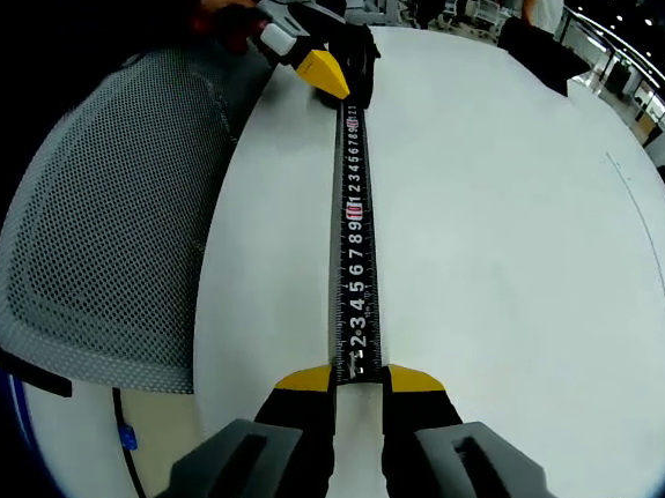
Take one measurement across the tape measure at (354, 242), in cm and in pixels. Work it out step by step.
Real size ≈ 2.3 cm
Edge pixels: (333, 242), (374, 242)
Size in the image = 374 - 333 = 41 px
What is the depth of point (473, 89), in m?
0.24
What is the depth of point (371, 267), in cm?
13.1
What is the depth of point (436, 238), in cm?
15.6
